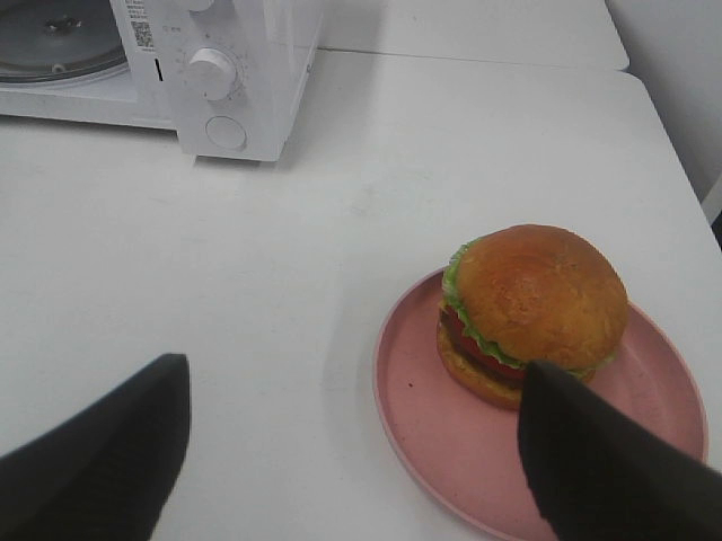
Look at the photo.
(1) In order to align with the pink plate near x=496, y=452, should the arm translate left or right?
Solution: Right, no doubt.
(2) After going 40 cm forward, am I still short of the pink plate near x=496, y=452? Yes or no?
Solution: No
